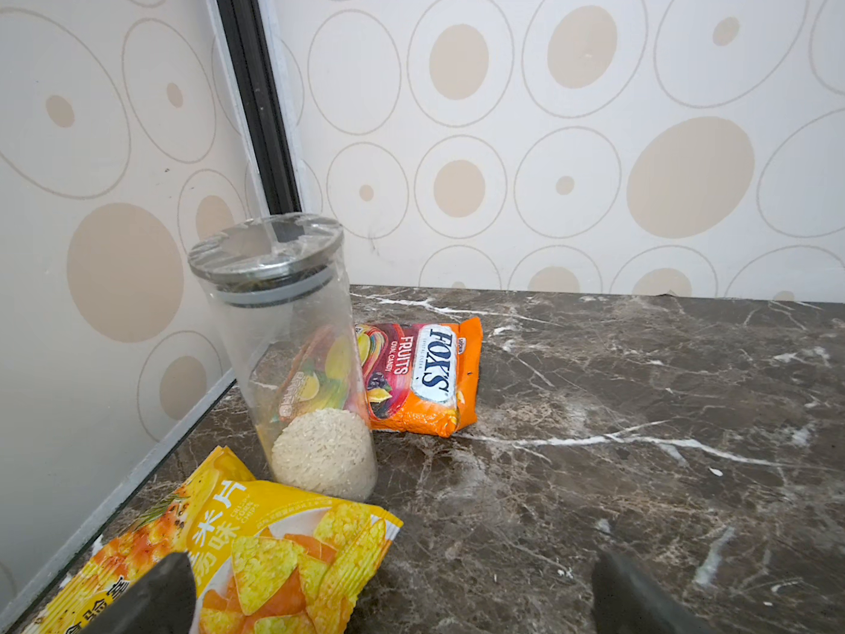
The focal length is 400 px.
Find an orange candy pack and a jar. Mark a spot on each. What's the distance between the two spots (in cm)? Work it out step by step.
Orange candy pack: at (417, 362), depth ≈ 30.8 cm
Jar: at (269, 271), depth ≈ 15.8 cm
Offset in the image plane ≈ 7.7 cm
Depth offset = 30.8 − 15.8 = 15.0 cm
Distance = √(offset in the image plane² + depth offset²) = √(7.7² + 15.0²) = 16.9 cm
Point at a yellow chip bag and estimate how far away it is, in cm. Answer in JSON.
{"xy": [285, 550], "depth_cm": 18.6}
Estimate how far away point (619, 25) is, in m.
0.35
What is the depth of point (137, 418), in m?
0.35
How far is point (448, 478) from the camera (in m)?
0.26
